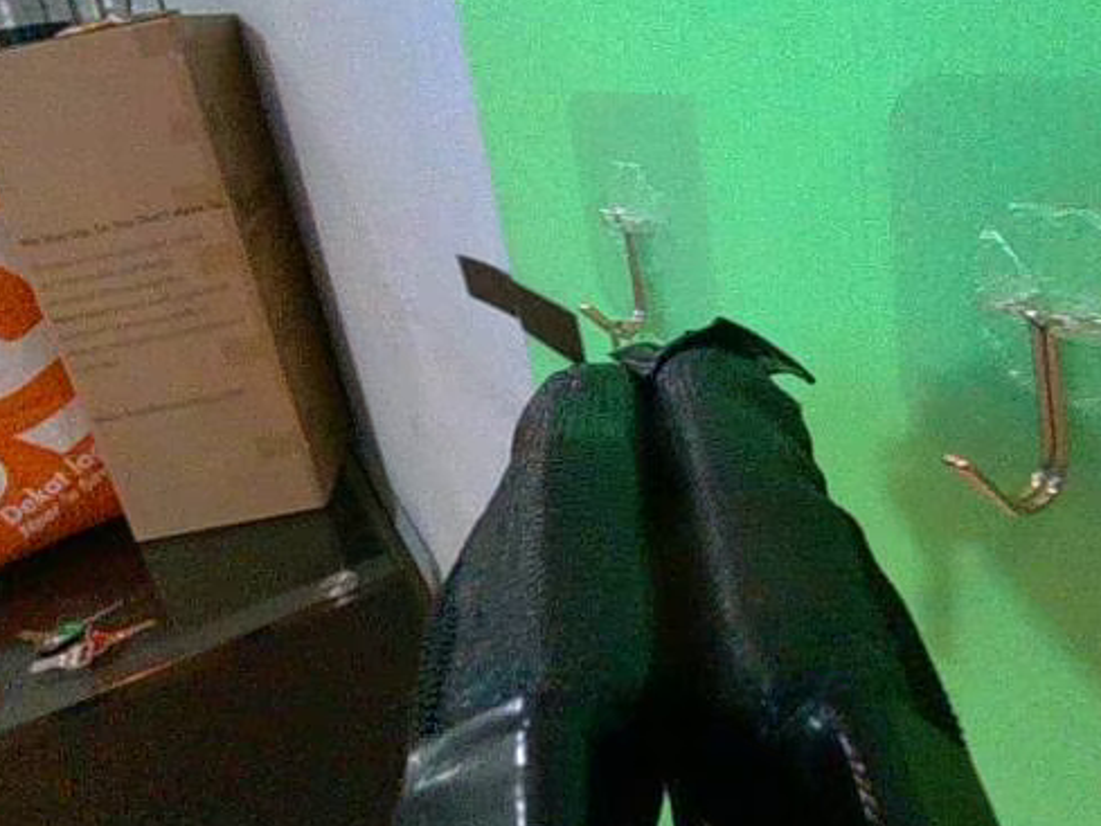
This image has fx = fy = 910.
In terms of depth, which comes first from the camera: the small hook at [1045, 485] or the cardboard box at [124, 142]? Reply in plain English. The closer one is the small hook.
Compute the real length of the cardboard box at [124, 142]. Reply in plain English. 38.6 centimeters, roughly.
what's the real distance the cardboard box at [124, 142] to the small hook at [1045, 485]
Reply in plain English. Approximately 66.8 centimeters.
